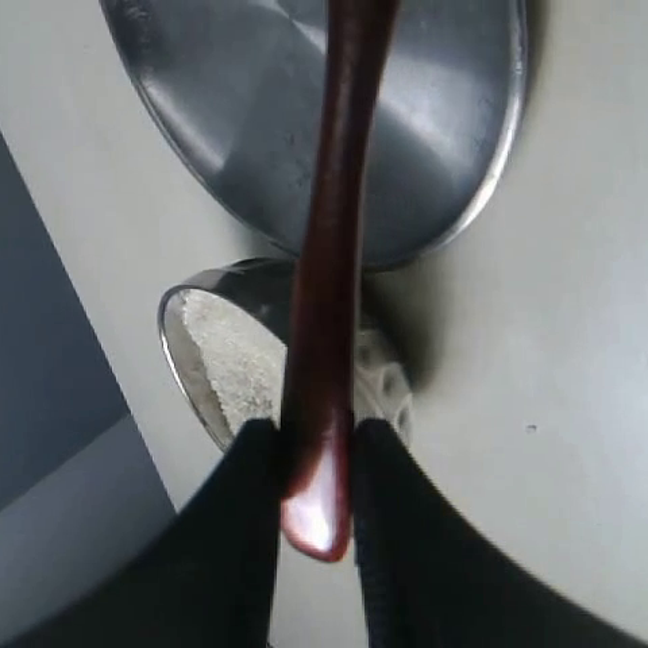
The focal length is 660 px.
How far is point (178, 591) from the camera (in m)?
0.068
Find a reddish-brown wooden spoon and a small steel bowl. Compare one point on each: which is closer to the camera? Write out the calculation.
Reddish-brown wooden spoon: at (317, 381), depth ≈ 11.3 cm
Small steel bowl: at (249, 293), depth ≈ 26.6 cm
Depths: 11.3 < 26.6
Closer to the camera: reddish-brown wooden spoon
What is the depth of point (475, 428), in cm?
30.4
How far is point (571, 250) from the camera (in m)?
0.218
